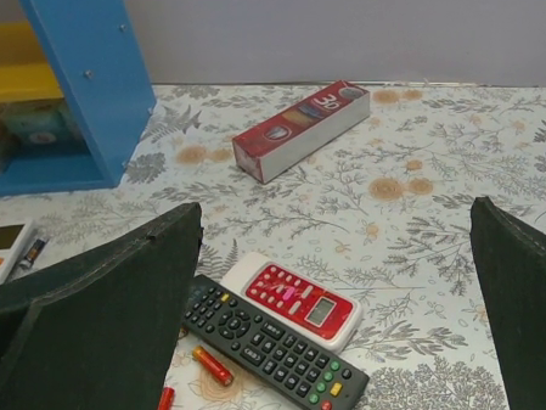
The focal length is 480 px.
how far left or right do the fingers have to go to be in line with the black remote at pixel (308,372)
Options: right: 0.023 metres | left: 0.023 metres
left: 0.023 metres
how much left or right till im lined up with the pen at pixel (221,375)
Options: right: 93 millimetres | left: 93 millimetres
left: 93 millimetres
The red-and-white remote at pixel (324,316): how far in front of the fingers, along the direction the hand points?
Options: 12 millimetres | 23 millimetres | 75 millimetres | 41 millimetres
75 millimetres
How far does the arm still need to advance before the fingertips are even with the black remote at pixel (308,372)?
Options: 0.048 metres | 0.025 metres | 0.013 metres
0.025 metres
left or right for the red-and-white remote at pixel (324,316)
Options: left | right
left
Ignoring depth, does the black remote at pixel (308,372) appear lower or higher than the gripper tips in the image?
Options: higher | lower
lower
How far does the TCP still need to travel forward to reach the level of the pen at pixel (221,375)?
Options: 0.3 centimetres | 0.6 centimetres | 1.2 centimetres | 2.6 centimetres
2.6 centimetres
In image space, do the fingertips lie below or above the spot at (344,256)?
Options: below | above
above
